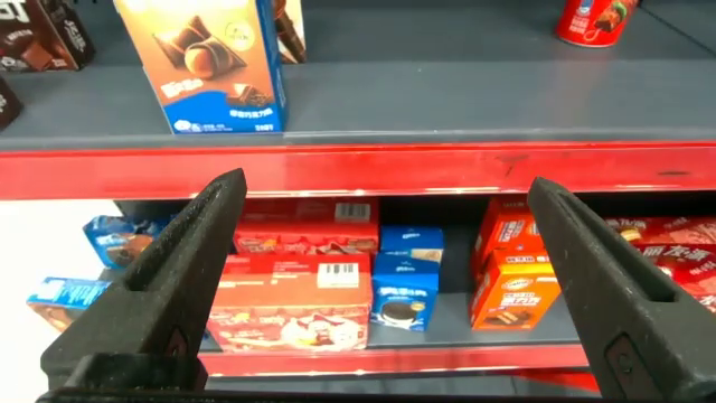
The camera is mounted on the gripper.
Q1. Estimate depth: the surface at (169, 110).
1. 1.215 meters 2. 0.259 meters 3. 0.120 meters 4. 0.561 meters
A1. 2

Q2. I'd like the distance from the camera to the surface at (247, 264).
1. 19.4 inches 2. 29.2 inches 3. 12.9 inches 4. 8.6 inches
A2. 1

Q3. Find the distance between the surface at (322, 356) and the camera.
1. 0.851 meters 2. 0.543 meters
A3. 2

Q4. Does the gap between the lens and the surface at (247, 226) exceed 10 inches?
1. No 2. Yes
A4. 2

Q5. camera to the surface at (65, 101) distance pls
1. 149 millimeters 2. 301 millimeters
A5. 2

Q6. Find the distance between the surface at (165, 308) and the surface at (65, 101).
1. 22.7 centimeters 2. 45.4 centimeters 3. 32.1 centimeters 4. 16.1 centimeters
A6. 3

